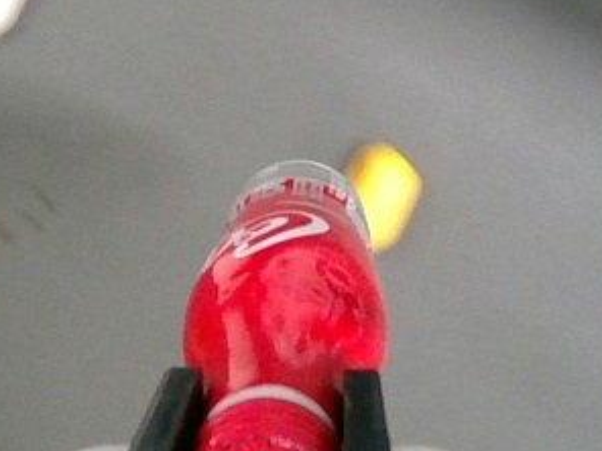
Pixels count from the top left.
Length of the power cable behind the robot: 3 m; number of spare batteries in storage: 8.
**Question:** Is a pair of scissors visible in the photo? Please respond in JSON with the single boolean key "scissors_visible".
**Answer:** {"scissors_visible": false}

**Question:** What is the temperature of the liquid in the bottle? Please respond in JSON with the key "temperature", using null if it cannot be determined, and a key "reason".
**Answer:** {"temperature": null, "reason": "The temperature cannot be determined from a photo."}

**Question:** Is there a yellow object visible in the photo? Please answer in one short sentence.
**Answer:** Yes, a yellow object is visible in the photo.

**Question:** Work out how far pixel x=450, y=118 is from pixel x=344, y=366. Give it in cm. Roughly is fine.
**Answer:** 51 centimeters

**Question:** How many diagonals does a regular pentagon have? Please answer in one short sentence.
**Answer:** A regular pentagon has five diagonals.

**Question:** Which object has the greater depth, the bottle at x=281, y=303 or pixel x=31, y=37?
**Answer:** Pixel x=31, y=37

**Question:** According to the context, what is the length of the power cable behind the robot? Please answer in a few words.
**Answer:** 3 m

